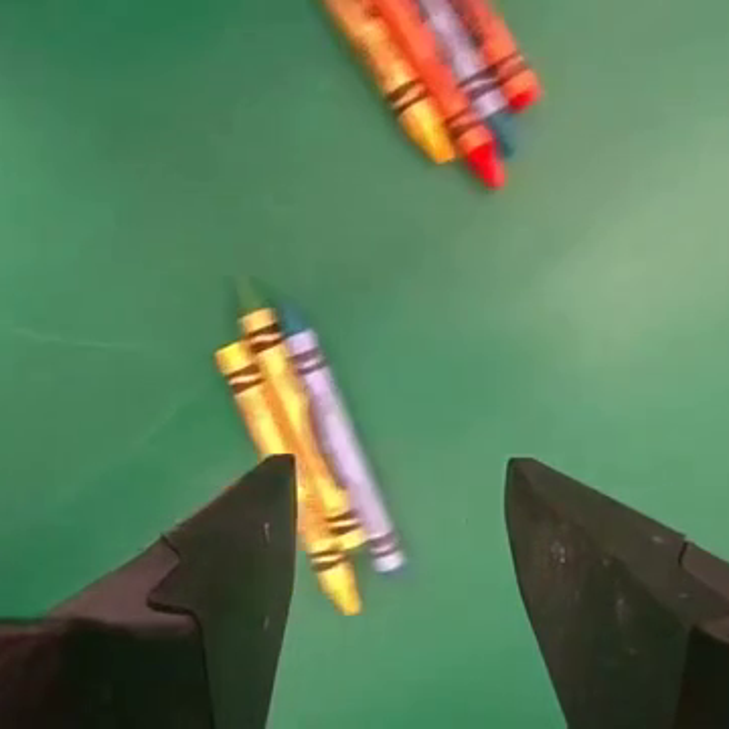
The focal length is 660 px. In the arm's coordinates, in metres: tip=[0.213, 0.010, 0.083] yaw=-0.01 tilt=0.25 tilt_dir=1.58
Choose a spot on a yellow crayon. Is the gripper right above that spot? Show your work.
Yellow crayon: pixel (237, 365)
Where the gripper would land: (379, 403)
Offset right in the picture ≈ -0.042 m
Offset up in the picture ≈ 0.012 m
Picture right, in the arm's axes = (cos(yaw), sin(yaw)) = (cos(-0.01), sin(-0.01)) = (1.000, -0.010)
Picture up, in the arm's axes = (-sin(yaw), cos(yaw)) = (0.010, 1.000)
Move = offset right · picture right + offset up · picture up = -0.042 · (1.000, -0.010) + 0.012 · (0.010, 1.000) = (-0.042, 0.012) m
Goal = tip + move = (0.213, 0.010) + (-0.042, 0.012) = (0.171, 0.022) m
Distance to move = √((-0.042)² + 0.012²) = 0.044 m
Lined up (within 0.02 m)? 0.044 ≥ 0.02, so no
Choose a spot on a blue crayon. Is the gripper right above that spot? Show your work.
Blue crayon: pixel (331, 418)
Where the gripper would land: (379, 403)
Offset right in the picture ≈ -0.015 m
Offset up in the picture ≈ -0.004 m
Picture right, in the arm's axes = (cos(yaw), sin(yaw)) = (cos(-0.01), sin(-0.01)) = (1.000, -0.010)
Picture up, in the arm's axes = (-sin(yaw), cos(yaw)) = (0.010, 1.000)
Move = offset right · picture right + offset up · picture up = -0.015 · (1.000, -0.010) + (-0.004) · (0.010, 1.000) = (-0.015, -0.004) m
Goal = tip + move = (0.213, 0.010) + (-0.015, -0.004) = (0.198, 0.006) m
Distance to move = √((-0.015)² + (-0.004)²) = 0.016 m
Lined up (within 0.02 m)? 0.016 < 0.02, so yes
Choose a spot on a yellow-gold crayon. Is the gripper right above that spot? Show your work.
Yellow-gold crayon: pixel (264, 335)
Where the gripper would land: (379, 403)
Offset right in the picture ≈ -0.034 m
Offset up in the picture ≈ 0.021 m
Picture right, in the arm's axes = (cos(yaw), sin(yaw)) = (cos(-0.01), sin(-0.01)) = (1.000, -0.010)
Picture up, in the arm's axes = (-sin(yaw), cos(yaw)) = (0.010, 1.000)
Move = offset right · picture right + offset up · picture up = -0.034 · (1.000, -0.010) + 0.021 · (0.010, 1.000) = (-0.034, 0.021) m
Goal = tip + move = (0.213, 0.010) + (-0.034, 0.021) = (0.179, 0.031) m
Distance to move = √((-0.034)² + 0.021²) = 0.040 m
Lined up (within 0.02 m)? 0.040 ≥ 0.02, so no
